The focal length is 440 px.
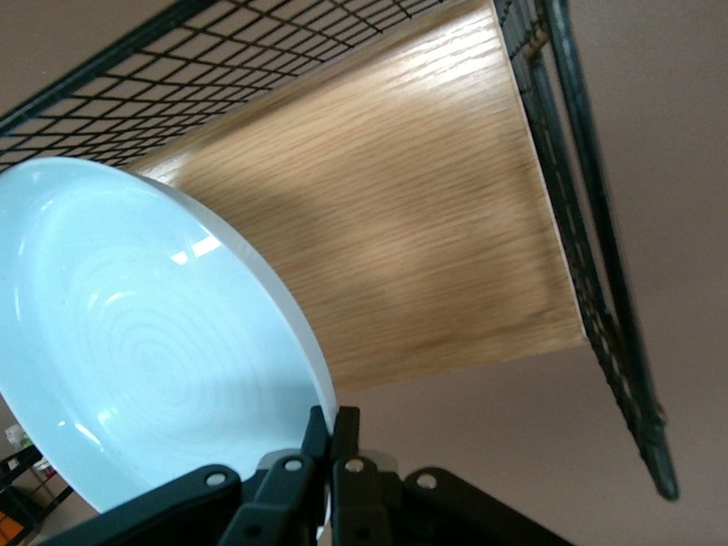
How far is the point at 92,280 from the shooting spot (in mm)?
180

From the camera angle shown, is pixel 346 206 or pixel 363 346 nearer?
pixel 346 206

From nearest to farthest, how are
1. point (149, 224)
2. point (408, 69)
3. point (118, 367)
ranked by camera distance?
1. point (149, 224)
2. point (408, 69)
3. point (118, 367)

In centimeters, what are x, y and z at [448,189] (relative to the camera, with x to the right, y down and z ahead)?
(3.5, -3.7, 18.9)

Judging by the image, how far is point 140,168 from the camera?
22.2 centimetres

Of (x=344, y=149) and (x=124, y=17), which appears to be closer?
(x=344, y=149)

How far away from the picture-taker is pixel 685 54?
27.7cm

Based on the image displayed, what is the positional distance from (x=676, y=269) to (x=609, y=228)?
269 mm

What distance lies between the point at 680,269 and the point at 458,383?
0.198 m

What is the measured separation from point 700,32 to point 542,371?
10.38 inches

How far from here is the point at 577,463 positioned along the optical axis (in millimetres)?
405

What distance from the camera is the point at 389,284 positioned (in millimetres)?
211

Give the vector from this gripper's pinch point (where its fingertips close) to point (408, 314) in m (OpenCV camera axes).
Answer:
(0.031, -0.040, 0.051)

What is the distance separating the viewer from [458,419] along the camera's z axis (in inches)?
16.40

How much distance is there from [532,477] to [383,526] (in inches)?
15.52

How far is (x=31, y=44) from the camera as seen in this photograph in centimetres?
38.1

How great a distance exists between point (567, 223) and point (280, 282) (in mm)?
113

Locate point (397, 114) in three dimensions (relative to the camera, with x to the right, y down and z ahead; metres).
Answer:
(0.013, -0.067, 0.182)

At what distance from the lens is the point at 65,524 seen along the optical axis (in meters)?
0.642

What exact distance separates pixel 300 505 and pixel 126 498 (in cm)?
15.3

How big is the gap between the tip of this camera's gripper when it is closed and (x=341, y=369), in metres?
0.072

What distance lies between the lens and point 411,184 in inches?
7.54

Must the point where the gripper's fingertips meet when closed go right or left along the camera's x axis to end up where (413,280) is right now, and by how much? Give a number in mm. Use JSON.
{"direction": "right", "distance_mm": 33}

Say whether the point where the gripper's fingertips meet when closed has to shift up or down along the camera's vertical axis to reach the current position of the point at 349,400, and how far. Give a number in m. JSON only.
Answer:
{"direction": "down", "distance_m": 0.065}

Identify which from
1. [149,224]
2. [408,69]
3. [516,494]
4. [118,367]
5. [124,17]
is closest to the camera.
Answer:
[149,224]

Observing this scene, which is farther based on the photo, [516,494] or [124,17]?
[516,494]

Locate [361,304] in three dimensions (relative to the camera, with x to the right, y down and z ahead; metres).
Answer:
(-0.003, 0.015, 0.219)
